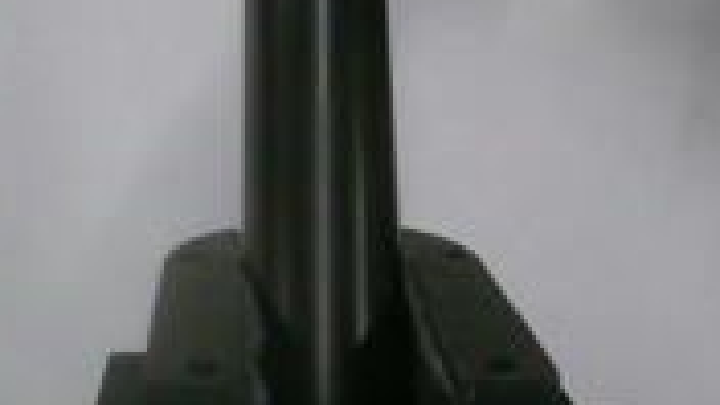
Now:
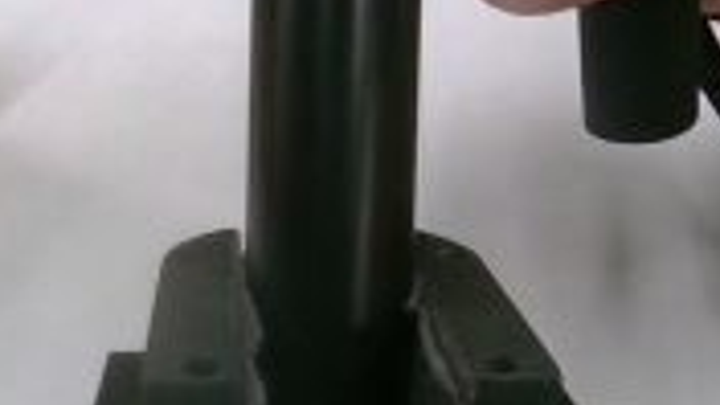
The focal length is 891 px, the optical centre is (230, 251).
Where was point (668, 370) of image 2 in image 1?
out of view
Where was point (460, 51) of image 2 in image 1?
out of view
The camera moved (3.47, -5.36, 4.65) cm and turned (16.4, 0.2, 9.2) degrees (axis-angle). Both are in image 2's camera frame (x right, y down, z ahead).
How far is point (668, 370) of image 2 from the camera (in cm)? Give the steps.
Match in image 1: out of view, so can't triangulate
Depth ≈ 24.9 cm
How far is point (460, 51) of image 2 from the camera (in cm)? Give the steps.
Match in image 1: out of view, so can't triangulate
Depth ≈ 40.2 cm
